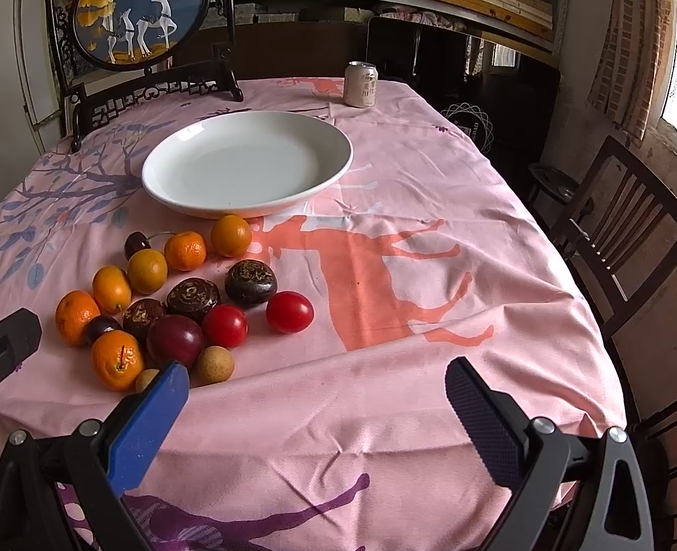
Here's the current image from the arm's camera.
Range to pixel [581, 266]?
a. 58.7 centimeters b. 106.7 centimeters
b.
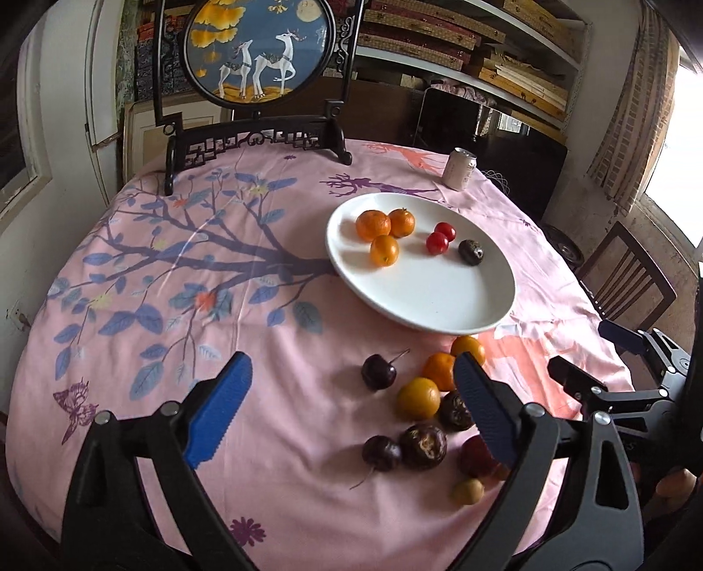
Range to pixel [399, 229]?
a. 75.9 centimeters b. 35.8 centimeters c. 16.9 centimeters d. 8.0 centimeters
b.
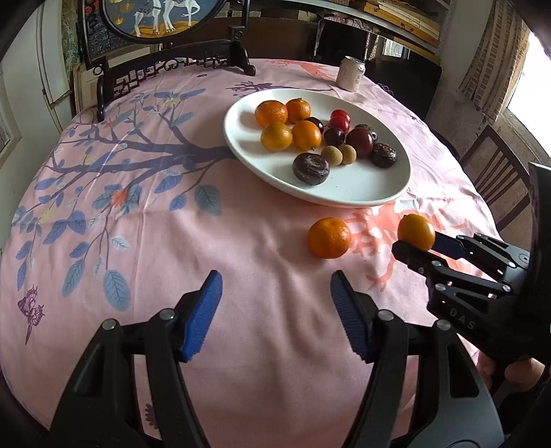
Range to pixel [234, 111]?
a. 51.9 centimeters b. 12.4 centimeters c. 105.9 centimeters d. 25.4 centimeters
d.
